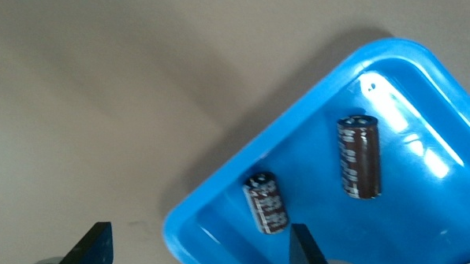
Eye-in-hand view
Which side of the photo is the blue tray located at (x=409, y=232) not on, left or right? left
Would a person facing the camera need to reach to their right to get the dark brown capacitor located at (x=358, y=132)? no
Is the blue tray located at (x=409, y=232) farther from the right or left edge of the photo? left
